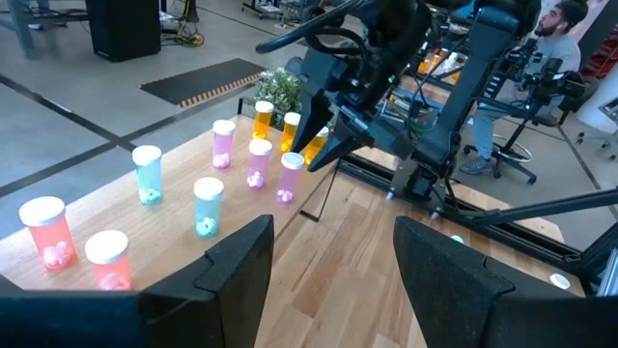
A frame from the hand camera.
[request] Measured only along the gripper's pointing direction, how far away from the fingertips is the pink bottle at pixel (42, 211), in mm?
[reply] About 111 millimetres.
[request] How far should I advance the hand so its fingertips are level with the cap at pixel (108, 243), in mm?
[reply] About 97 millimetres.
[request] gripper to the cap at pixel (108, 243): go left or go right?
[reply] Left.
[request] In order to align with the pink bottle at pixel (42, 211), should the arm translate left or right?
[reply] Left.
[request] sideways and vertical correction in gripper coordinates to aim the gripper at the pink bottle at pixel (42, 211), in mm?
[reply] Left: 211 millimetres, then down: 48 millimetres.
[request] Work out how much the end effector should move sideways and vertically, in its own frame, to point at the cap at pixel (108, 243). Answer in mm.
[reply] Left: 157 millimetres, then down: 66 millimetres.
